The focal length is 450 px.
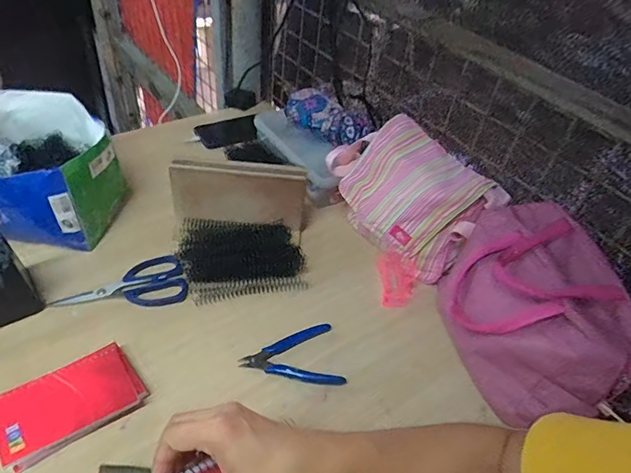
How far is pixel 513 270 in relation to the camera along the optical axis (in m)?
0.56

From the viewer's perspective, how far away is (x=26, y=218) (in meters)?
0.60

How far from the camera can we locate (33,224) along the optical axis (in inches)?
23.95

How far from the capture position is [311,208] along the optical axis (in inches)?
32.31

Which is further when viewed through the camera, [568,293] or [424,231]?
[424,231]

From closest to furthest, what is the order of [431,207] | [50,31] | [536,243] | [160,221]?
1. [536,243]
2. [431,207]
3. [160,221]
4. [50,31]

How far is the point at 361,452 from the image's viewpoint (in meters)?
0.34

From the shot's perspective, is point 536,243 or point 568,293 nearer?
point 568,293

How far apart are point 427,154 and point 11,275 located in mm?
590

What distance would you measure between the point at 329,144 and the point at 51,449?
624mm

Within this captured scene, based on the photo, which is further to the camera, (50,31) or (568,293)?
(50,31)

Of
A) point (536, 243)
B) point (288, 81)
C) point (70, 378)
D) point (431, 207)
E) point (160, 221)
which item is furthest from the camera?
point (288, 81)

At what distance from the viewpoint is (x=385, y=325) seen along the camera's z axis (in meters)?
0.63

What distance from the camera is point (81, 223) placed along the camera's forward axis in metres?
0.63

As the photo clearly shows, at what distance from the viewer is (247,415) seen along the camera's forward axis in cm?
33.7

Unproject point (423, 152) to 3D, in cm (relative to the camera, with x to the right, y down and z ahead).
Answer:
(16.6, -12.9, 70.2)

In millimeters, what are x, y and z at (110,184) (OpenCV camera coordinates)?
(-316, -80, 690)

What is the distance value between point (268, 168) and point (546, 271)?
40.4cm

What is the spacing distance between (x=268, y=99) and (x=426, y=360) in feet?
2.59

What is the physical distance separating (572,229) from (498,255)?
0.09 m

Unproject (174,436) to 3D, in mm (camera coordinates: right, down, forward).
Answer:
(-105, 148, 325)

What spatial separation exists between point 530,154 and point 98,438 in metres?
0.65

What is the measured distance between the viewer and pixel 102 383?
48.2 cm
